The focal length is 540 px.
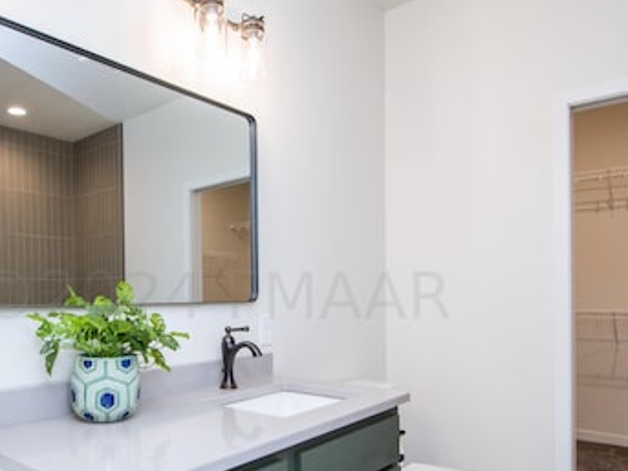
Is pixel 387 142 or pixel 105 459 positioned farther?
pixel 387 142

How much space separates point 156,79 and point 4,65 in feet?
1.61

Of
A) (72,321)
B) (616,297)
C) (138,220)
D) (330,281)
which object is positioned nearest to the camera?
(72,321)

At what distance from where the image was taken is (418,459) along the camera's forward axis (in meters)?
2.74

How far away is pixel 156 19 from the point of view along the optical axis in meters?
1.69

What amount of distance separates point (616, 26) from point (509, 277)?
3.51 ft

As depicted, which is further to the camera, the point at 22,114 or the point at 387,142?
the point at 387,142

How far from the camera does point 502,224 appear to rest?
2650 millimetres

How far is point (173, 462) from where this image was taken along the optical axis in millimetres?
921

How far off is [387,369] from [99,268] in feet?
5.88

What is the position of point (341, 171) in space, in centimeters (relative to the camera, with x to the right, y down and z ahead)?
(11, -28, 257)

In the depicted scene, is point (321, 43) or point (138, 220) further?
point (321, 43)

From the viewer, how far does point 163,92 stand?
169cm

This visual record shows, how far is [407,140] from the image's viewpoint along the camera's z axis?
2.91 meters

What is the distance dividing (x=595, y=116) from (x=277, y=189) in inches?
121

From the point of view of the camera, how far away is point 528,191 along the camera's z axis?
2.60 meters

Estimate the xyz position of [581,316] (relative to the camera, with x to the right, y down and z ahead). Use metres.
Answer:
(1.88, 0.61, 4.26)

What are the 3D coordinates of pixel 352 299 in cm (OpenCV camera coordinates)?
(16, 31, 256)

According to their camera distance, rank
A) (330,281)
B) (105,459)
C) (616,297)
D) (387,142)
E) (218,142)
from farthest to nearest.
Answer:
(616,297)
(387,142)
(330,281)
(218,142)
(105,459)

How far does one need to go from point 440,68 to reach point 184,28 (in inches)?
57.9

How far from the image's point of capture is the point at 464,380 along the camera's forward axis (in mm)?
2663

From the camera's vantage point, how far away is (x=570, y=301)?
2.49m

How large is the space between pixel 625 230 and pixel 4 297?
4144 mm
